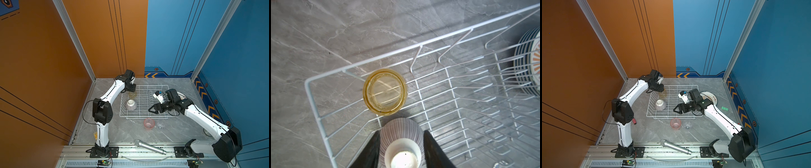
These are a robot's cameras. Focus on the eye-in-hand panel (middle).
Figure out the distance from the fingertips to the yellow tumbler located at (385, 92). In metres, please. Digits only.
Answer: 0.158
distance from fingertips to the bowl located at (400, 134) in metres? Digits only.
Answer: 0.100
